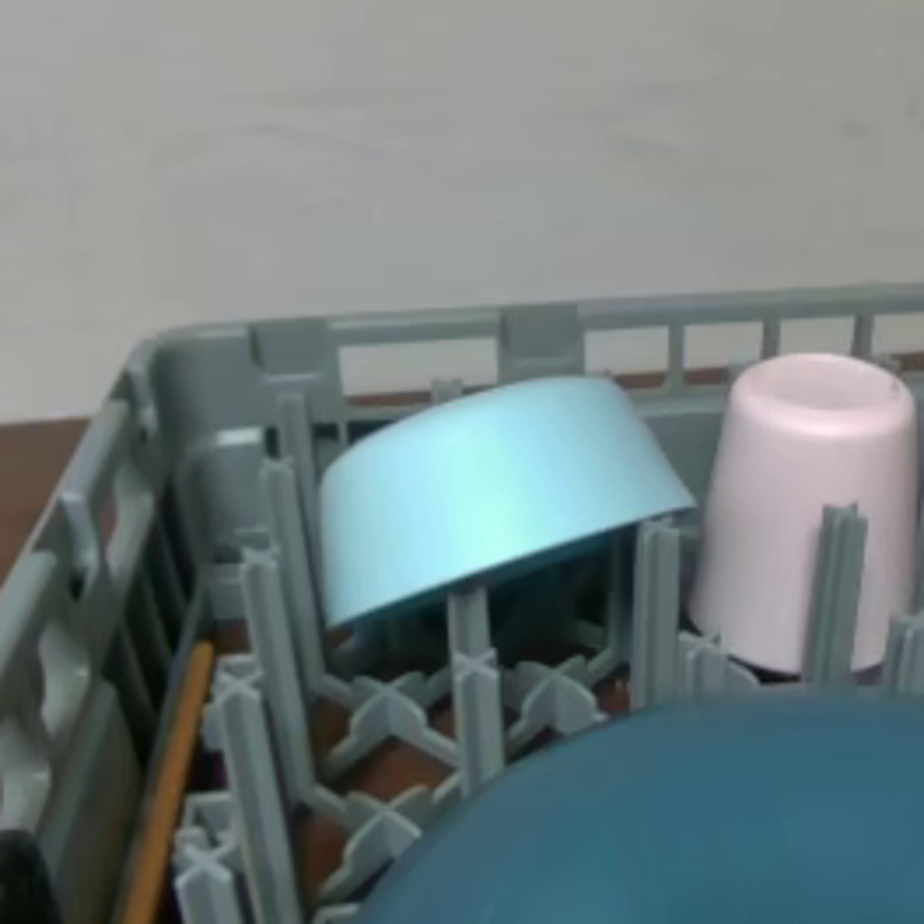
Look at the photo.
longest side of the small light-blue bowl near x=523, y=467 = 0.096 m.
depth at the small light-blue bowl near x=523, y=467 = 0.305 m.
